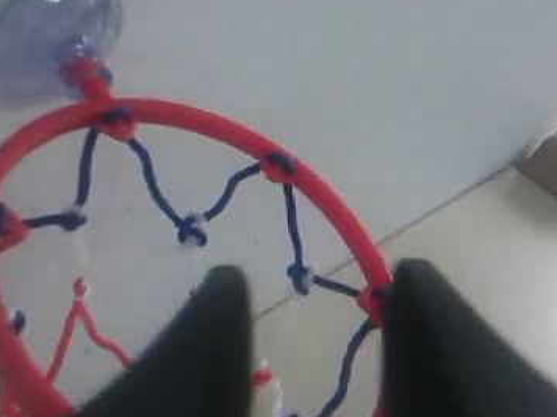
Tell me: the spot at (304,114) or the spot at (462,19), which is nearer the camera?
Answer:
the spot at (304,114)
distance camera the spot at (438,113)
Answer:
472 mm
distance the spot at (462,19) and the spot at (243,230)
Answer:
159 mm
Tell me the distance from the viewpoint to the spot at (534,238).
Answer:
681 mm
Tell me the distance from the viewpoint to the spot at (349,46).
Answer:
312 mm
